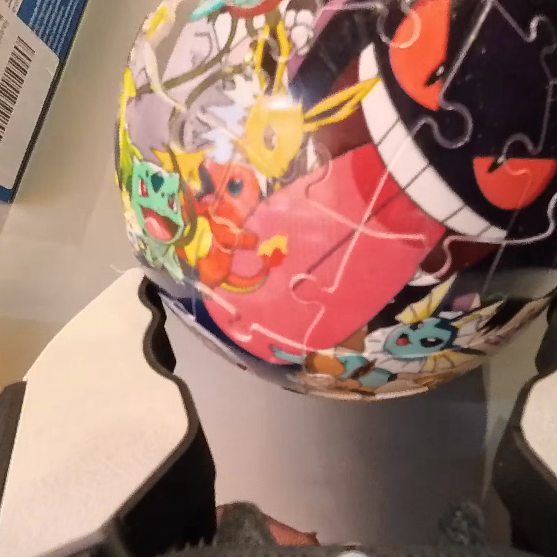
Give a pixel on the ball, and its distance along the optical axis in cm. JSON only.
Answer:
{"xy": [359, 122], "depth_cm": 6.5}

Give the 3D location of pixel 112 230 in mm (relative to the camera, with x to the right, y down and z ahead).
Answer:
(-78, -23, 229)

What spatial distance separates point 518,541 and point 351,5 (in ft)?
0.615

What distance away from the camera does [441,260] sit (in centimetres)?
6.9

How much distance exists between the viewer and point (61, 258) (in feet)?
0.761

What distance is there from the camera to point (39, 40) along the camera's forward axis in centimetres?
24.5

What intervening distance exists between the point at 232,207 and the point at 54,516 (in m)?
0.052

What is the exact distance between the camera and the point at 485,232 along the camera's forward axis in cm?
6.8

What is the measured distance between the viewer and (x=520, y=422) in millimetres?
64

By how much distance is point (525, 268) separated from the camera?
7.3 cm

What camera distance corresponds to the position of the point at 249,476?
0.184 m

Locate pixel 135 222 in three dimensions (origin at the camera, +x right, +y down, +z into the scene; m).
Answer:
(-0.028, -0.011, 0.096)

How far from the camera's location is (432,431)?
0.555 feet
